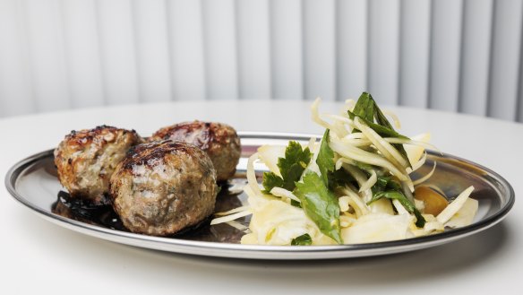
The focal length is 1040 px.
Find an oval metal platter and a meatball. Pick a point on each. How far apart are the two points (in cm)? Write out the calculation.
Oval metal platter: at (224, 237), depth ≈ 51.5 cm
Meatball: at (164, 187), depth ≈ 50.2 cm
Gap across the image ≈ 3.8 cm
Depth gap = 51.5 - 50.2 = 1.3 cm
Straight-line distance = √(gap across the image² + depth gap²) = √(3.8² + 1.3²) = 4.0 cm
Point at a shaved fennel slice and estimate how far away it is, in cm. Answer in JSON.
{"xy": [366, 158], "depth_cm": 50.7}
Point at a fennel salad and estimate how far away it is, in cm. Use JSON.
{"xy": [347, 186], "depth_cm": 51.2}
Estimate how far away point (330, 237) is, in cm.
47.2
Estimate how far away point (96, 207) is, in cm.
56.0
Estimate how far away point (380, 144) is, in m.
0.509
